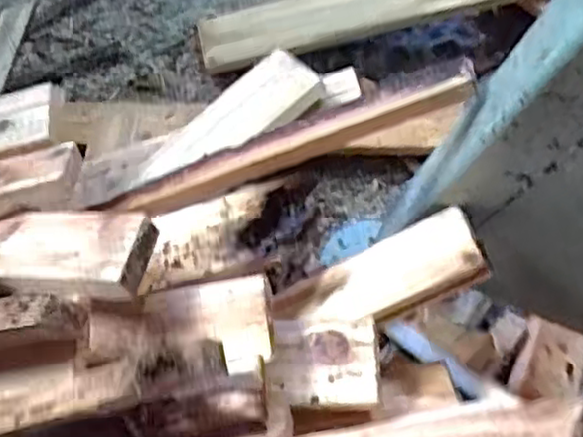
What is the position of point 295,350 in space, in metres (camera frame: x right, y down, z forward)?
(0.002, 0.079, 0.434)

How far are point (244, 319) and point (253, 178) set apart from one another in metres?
0.097

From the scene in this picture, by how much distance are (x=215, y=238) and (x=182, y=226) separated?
23 mm

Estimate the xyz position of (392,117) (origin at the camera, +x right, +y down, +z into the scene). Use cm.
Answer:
(5.8, -5.9, 42.0)

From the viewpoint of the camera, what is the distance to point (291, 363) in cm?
43.0

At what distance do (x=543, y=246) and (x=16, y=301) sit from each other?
32.8 centimetres

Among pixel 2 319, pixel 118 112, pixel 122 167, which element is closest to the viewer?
pixel 2 319

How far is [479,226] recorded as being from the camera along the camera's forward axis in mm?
479

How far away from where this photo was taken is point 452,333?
23.10 inches

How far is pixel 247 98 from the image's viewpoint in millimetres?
522

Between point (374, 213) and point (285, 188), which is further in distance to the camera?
point (374, 213)

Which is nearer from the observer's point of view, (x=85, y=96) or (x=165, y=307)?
(x=165, y=307)

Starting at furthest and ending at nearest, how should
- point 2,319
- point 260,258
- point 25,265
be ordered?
point 260,258 > point 25,265 > point 2,319

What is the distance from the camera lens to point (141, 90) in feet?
2.417

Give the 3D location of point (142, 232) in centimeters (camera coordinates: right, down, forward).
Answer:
(-8.4, 0.8, 39.8)

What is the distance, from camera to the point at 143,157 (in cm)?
54.9

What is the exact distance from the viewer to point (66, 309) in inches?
13.91

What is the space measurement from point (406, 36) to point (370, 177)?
0.531 feet

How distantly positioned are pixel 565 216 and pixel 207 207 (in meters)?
0.215

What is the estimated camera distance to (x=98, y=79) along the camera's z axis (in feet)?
2.444

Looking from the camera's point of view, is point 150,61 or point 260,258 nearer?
point 260,258

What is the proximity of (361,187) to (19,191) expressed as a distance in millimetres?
406

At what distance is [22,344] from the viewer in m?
0.364
